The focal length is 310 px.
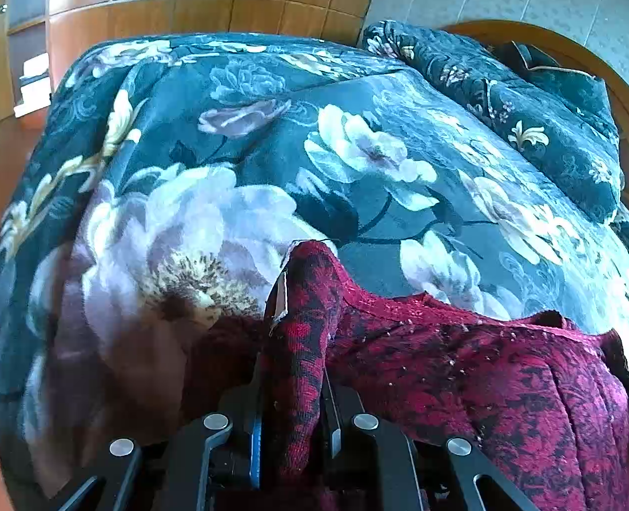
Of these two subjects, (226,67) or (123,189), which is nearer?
(123,189)

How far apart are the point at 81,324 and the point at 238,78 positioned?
0.399 m

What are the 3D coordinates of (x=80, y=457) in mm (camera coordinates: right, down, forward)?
(-104, 88, 84)

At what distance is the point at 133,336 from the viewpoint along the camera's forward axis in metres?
0.132

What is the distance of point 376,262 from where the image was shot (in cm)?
21.9

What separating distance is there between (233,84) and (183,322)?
0.369 metres

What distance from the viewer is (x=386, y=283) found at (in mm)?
208

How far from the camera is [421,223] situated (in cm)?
27.1

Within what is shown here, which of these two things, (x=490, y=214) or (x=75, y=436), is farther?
(x=490, y=214)

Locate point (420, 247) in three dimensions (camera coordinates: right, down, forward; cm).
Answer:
(8.9, -0.8, 24.6)

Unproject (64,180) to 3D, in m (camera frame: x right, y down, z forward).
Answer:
(-0.207, -0.071, 0.191)

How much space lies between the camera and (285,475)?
7.5 centimetres

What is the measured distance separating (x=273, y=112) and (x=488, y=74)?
1.164 m

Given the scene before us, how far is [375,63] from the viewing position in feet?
2.707

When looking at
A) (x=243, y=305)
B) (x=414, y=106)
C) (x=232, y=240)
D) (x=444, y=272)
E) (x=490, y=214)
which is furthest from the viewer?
(x=414, y=106)

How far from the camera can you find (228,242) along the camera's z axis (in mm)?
192

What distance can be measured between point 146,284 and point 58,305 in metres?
0.058

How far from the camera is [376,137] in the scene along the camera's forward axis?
388 mm

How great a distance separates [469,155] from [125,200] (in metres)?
0.534

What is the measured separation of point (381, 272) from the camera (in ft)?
0.699

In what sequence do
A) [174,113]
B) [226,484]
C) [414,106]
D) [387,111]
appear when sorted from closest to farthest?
[226,484] → [174,113] → [387,111] → [414,106]

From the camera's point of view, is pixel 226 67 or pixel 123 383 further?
pixel 226 67

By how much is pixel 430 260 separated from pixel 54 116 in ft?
1.404
